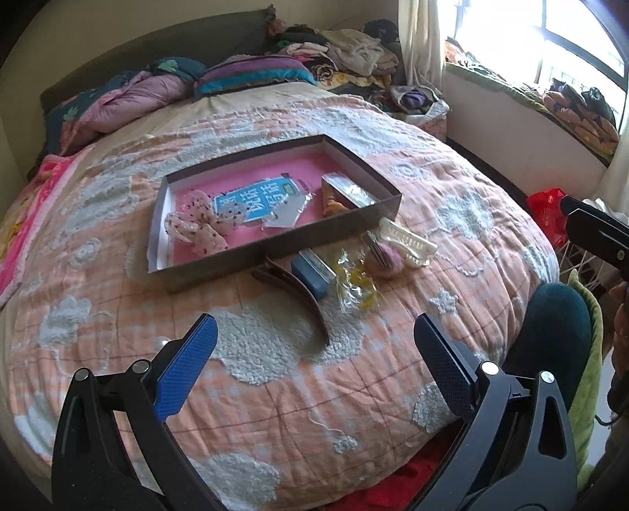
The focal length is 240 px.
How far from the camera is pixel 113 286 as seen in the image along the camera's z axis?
0.232 metres

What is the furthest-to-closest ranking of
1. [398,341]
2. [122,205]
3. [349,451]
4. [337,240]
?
1. [122,205]
2. [337,240]
3. [398,341]
4. [349,451]

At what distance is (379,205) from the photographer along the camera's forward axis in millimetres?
272

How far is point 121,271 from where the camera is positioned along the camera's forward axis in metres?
0.248

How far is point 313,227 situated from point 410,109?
1466mm

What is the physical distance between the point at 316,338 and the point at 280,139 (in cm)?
44.4

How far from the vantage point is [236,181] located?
0.373 meters

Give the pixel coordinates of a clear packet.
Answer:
(348, 192)

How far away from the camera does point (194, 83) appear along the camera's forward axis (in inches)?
36.74

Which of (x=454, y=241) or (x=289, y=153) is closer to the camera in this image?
(x=454, y=241)

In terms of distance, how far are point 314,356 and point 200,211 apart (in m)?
0.216

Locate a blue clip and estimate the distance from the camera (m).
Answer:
(311, 273), 0.229 m

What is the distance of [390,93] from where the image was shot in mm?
1346

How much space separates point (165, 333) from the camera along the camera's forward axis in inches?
7.93

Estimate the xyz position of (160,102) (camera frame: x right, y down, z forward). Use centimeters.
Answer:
(-80.7, -77.8, 90.7)

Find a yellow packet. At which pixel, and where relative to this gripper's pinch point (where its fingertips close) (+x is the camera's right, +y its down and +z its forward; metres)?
(354, 287), offset (0.040, 0.001, 0.105)

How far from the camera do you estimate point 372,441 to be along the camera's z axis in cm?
16.0

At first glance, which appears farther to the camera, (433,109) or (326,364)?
(433,109)

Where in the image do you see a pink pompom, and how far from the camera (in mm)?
(388,257), 235 mm

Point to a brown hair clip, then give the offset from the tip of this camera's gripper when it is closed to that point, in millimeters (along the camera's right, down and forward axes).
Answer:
(299, 295), offset (-13, 7, 93)

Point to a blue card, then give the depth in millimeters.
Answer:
(261, 198), 331 millimeters

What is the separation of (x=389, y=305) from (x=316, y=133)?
1.432 ft

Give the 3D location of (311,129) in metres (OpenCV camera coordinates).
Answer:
(-0.005, -0.293, 0.537)
